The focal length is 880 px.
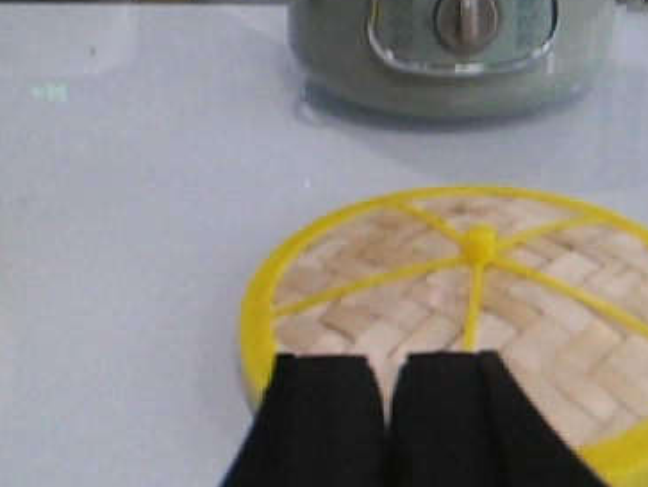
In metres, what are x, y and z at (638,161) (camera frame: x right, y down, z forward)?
(0.204, -0.053, 0.558)

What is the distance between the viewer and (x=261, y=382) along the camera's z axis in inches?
14.35

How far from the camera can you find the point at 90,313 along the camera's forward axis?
0.444 m

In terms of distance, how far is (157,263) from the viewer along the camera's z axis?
0.480 m

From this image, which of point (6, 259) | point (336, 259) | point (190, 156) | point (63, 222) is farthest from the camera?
point (190, 156)

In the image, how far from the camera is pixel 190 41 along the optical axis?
794mm

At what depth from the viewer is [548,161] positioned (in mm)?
563

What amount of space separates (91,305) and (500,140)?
0.295 metres

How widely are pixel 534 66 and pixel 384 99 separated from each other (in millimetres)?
102

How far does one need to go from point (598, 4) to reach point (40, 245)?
1.283ft

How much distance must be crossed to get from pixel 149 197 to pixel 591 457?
0.322 meters

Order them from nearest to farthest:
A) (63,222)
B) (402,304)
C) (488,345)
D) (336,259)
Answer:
(488,345) < (402,304) < (336,259) < (63,222)

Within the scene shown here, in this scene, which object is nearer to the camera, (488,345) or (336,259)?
(488,345)

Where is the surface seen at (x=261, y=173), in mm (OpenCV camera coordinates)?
(-40, -45, 565)

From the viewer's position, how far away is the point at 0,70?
29.26 inches

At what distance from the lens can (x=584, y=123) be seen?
24.08 inches

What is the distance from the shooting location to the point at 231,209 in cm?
52.8

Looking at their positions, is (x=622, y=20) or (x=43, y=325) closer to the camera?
(x=43, y=325)

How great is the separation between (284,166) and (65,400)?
23.2 centimetres

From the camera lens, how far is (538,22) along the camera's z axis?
0.549m

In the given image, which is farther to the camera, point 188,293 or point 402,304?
point 188,293

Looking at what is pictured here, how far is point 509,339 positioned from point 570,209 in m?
0.133

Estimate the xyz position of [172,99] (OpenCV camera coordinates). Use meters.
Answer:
(-0.117, -0.112, 0.680)
